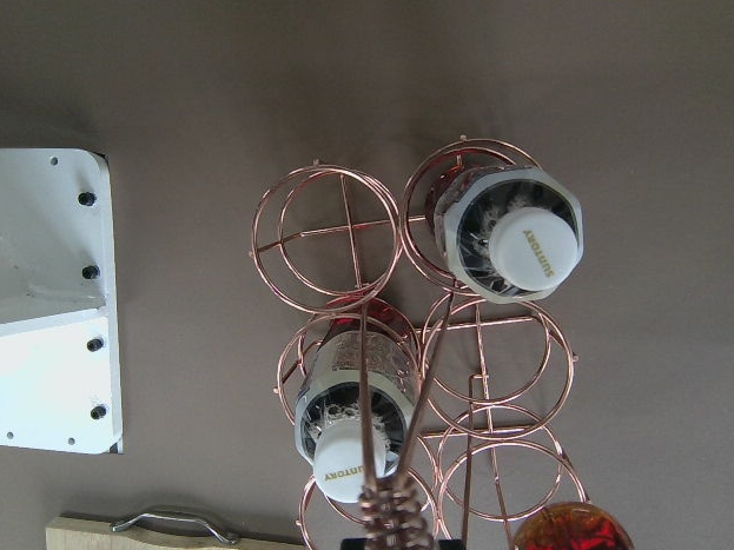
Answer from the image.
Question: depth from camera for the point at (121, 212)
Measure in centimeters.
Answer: Its depth is about 45.3cm.

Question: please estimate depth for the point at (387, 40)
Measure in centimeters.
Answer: It's 40.6cm away.

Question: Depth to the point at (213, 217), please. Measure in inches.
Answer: The camera is 17.4in from the point at (213, 217).

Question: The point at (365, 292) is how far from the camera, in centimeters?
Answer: 42.6cm from the camera.

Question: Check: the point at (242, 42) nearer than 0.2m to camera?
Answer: no

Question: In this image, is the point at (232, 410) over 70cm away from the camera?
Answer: no

